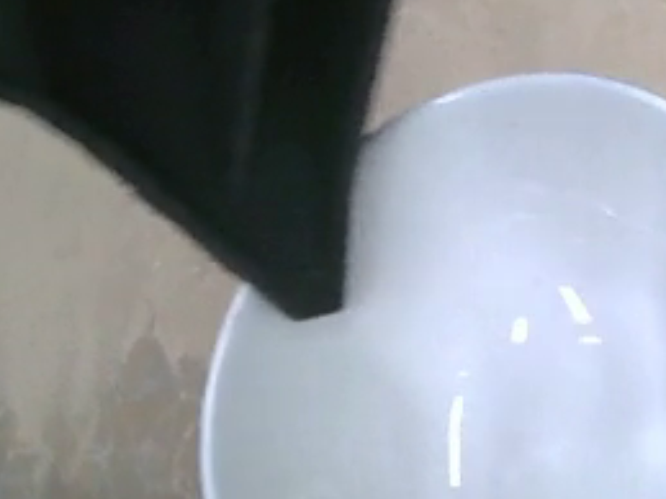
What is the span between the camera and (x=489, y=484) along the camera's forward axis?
22.0cm

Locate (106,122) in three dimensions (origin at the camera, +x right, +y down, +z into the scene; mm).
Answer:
(-34, -20, 189)

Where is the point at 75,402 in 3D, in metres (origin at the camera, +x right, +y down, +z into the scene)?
(-0.105, 0.066, 0.494)

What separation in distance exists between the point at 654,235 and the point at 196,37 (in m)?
0.087

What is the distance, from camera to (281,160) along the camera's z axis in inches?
8.35

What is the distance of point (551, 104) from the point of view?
0.206 m

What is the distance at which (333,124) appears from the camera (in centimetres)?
21.4

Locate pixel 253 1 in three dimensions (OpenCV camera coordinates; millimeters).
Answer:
(-12, -40, 192)

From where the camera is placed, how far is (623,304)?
0.212 metres

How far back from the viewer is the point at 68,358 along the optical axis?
50.5 cm

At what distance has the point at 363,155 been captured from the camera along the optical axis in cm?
22.4

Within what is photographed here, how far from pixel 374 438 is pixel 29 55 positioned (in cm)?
10.0

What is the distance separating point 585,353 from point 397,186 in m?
0.050

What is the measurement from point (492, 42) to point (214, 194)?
25.2 centimetres

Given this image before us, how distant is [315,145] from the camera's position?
0.705 ft

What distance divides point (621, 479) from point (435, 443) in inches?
1.60

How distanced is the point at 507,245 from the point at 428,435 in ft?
0.140

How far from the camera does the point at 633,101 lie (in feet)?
0.629
